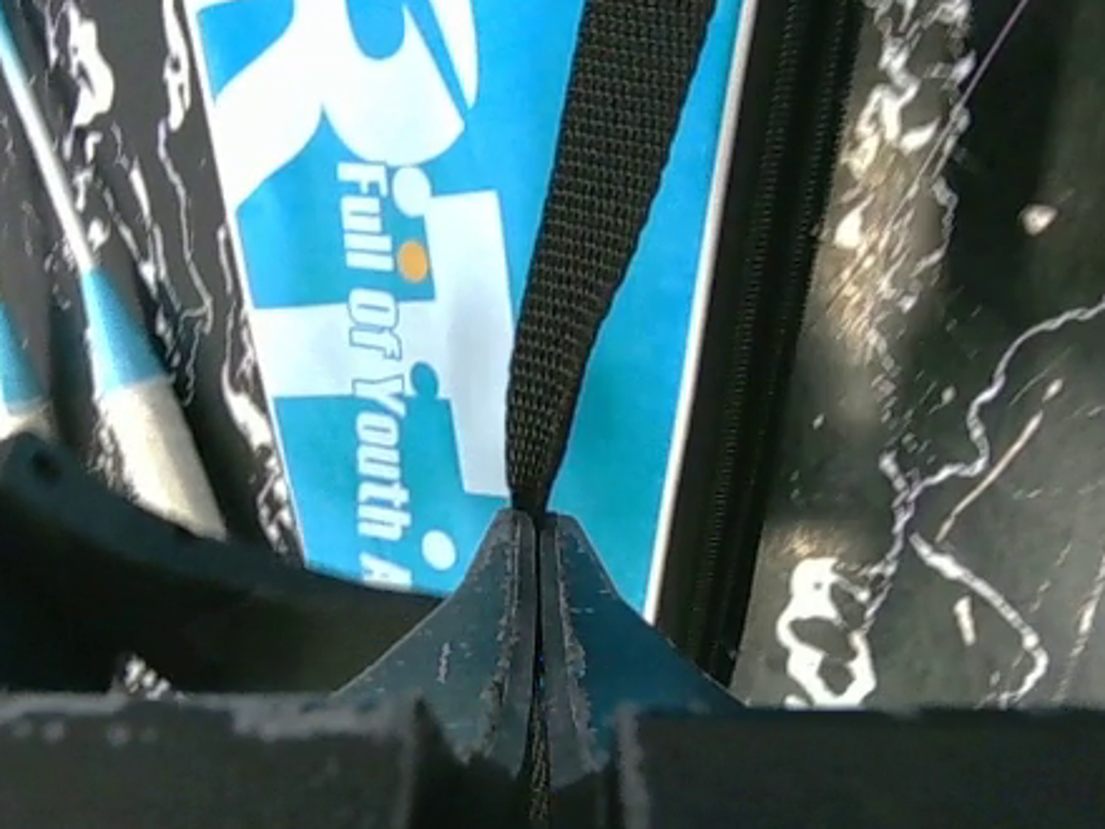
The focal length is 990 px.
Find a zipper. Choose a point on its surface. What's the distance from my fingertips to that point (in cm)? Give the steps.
Where the fingertips would meet: at (543, 538), depth ≈ 14.9 cm
Zipper: at (799, 66), depth ≈ 20.0 cm
Ahead = object depth - fingertip depth = 20.0 - 14.9 = 5.1 cm
Right of the fingertips ≈ 5.2 cm
Down from the fingertips ≈ -8.9 cm
Straight-line distance = √(ahead² + right² + down²) = √(5.1² + 5.2² + (-8.9)²) = 11.5 cm
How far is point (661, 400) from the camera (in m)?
0.235
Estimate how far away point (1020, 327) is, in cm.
19.4
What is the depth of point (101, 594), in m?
0.197
